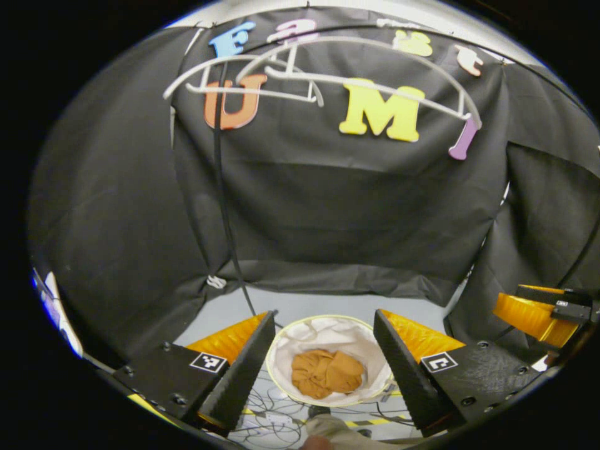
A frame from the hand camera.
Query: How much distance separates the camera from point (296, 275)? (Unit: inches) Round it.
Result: It's 49 inches away.
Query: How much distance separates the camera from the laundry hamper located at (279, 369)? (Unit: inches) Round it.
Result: It's 18 inches away.
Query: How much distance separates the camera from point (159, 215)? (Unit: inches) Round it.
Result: It's 31 inches away.
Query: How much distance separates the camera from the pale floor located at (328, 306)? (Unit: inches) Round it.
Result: It's 45 inches away.
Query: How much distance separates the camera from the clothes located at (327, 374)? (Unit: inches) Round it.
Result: It's 20 inches away.
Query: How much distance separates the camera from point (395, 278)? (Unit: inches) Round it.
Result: It's 45 inches away.
